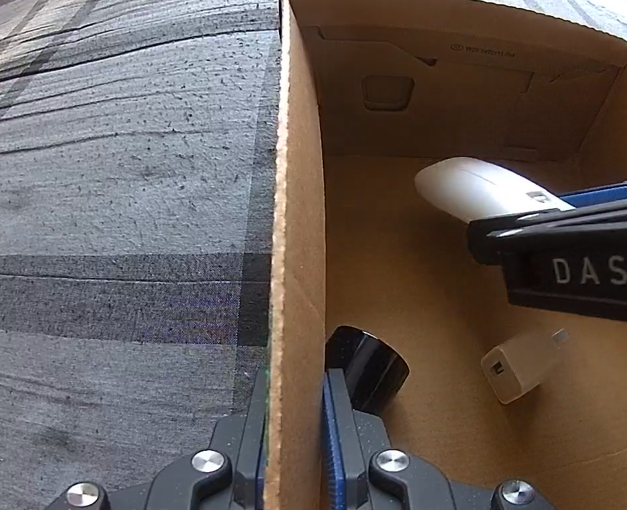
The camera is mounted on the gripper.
How much distance lies between the spot at pixel column 301, row 233 and the spot at pixel column 416, row 283, point to point? Report lengths in centimeters. Number only.
Answer: 11.6
Quick check: how far is the spot at pixel column 499, row 220 from the spot at pixel column 120, row 24? Report lengths in centimeters. Number only.
Answer: 45.2
How far off is the spot at pixel column 125, row 231 from the spot at pixel column 337, row 8? Report lengths in centimeters. Number only.
Answer: 17.5
How far does the camera sit from the spot at pixel column 499, row 220? Report lengths in centimeters. Number only.
Answer: 14.7
How much further from the lens than the spot at pixel column 416, row 283 is the spot at pixel column 120, row 24? Report lengths in centimeters. Number only.
Answer: 16.9
Distance of the spot at pixel column 301, row 233 from camera < 5 centimetres?
Answer: No.
I'd like the distance from the camera to the spot at pixel column 547, row 27. Report lengths in centimeters. Number only.
Answer: 17.6
How far does the camera sit from the spot at pixel column 337, row 8? Report lengths in centimeters. Number only.
Answer: 17.8
